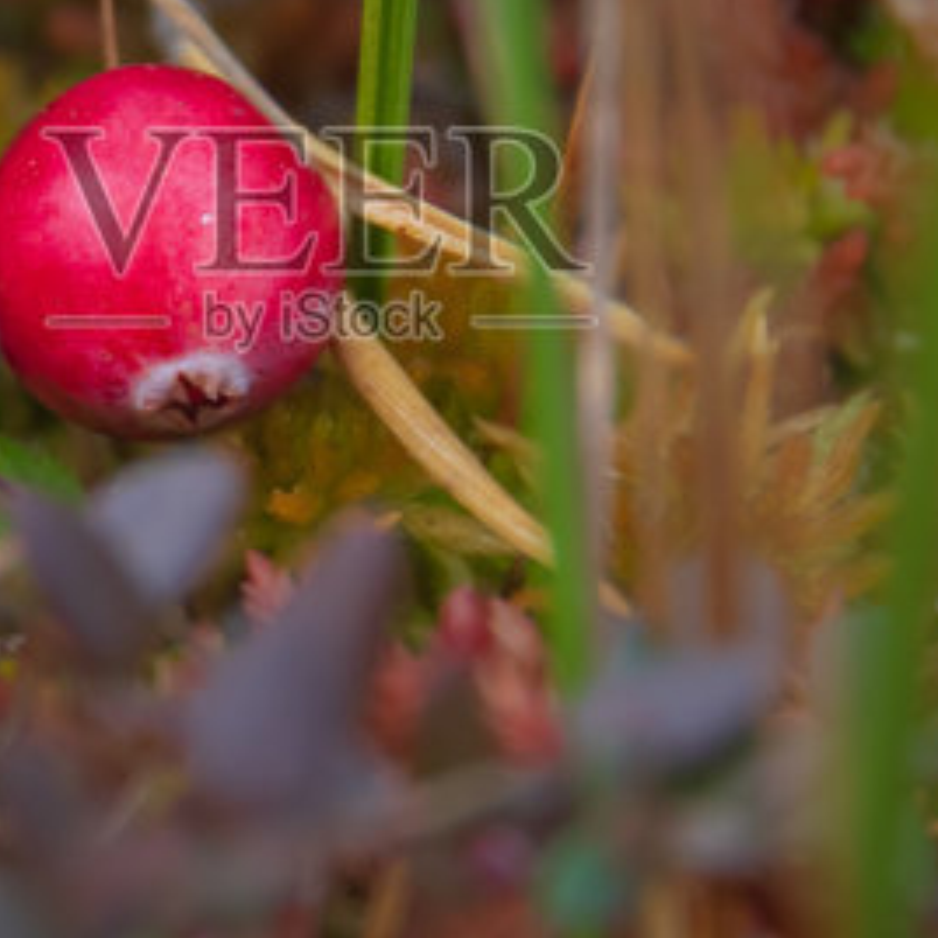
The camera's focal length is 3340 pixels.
Q: How far is the spot at (54, 285) from me, looking through this camera (cm)?
A: Estimated at 9.9cm.
Q: How far would I have to move to get from the spot at (747, 831) to the ripe cranberry located at (155, 253) in a straight line (cm)?
A: I'd say 2.9cm.
Q: Is the spot at (747, 831) nearer to the camera than the ripe cranberry, or the other way round?
A: Should be the spot at (747, 831).
Q: The spot at (54, 285) to the spot at (327, 792), how far (cm)?
A: Roughly 2.7cm.
Q: Please report the distance between the lens and the spot at (274, 180). Answer in cm.
A: I'd estimate 9.9cm.
Q: What is the depth value of the spot at (327, 792) (cm)?
A: 7.5cm.
